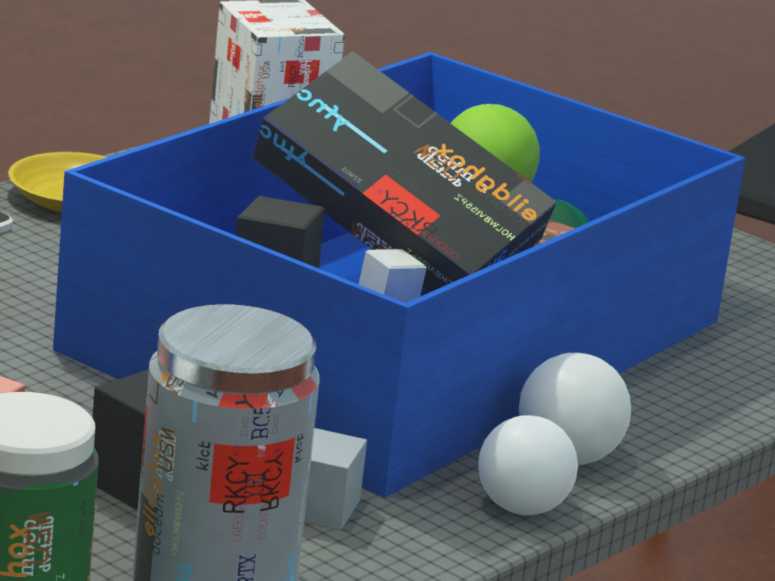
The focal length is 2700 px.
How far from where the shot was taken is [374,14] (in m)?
5.07

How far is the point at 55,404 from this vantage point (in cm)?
135.4

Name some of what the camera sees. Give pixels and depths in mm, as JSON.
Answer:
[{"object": "box", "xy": [400, 173], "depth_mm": 1664}, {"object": "cube", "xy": [393, 273], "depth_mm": 1619}]

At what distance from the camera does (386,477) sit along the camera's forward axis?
1.54 m

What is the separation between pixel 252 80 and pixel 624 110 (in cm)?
282.2

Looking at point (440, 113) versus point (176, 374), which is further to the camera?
point (440, 113)

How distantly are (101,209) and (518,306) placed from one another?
0.26 m

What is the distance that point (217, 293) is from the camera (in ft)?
5.20

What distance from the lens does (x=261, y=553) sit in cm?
138.0

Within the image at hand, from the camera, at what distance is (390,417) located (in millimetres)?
1530

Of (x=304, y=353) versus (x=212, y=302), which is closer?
(x=304, y=353)

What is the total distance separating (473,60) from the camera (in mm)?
4875

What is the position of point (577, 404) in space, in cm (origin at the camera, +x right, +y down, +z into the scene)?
(11.1, 6.7, 157.4)

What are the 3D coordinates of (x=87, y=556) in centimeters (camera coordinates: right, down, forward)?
(-15.1, 13.4, 135.5)

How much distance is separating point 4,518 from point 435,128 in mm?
486

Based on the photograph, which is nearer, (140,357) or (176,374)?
(176,374)

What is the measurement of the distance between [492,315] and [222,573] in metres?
0.28

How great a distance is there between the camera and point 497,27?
5.07 meters
